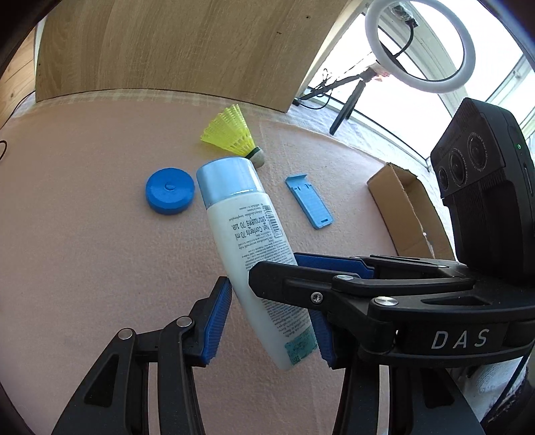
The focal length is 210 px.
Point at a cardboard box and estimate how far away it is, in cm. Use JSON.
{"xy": [413, 222], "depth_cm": 27.6}
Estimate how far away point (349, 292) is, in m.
0.070
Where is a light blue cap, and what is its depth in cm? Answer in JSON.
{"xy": [221, 178], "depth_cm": 12.1}
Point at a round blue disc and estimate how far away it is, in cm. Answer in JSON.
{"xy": [170, 187], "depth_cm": 17.6}
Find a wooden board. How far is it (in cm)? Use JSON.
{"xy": [253, 52], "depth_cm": 24.8}
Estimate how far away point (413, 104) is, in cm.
53.9
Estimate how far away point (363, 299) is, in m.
0.065
